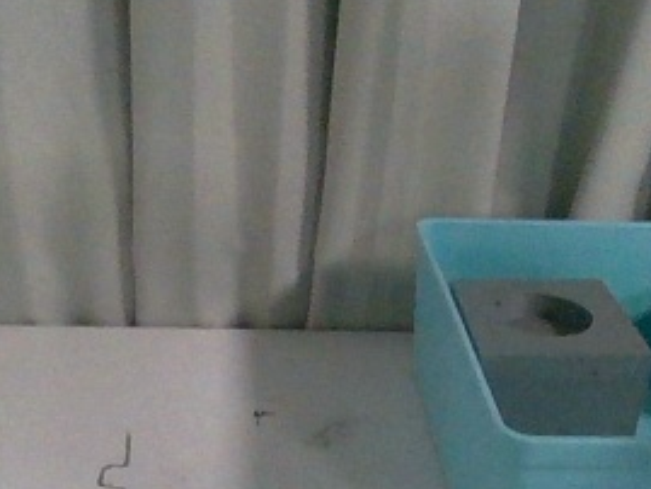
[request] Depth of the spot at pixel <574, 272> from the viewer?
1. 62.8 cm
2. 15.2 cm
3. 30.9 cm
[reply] 1.
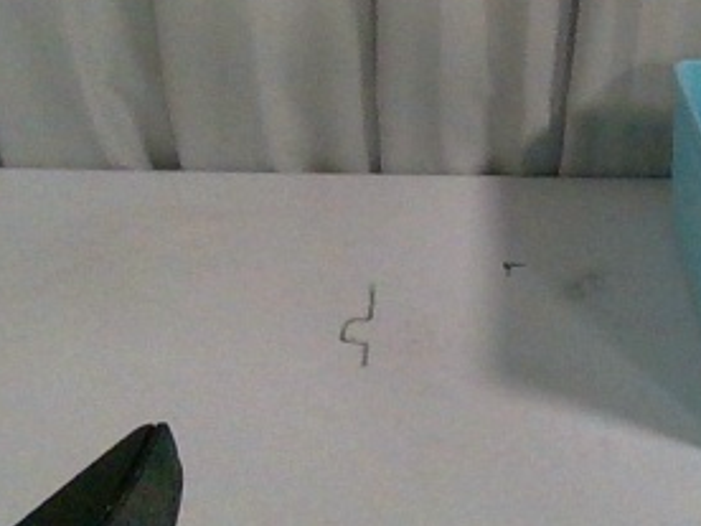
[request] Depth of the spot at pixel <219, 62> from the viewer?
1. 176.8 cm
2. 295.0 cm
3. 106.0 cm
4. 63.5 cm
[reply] 4.
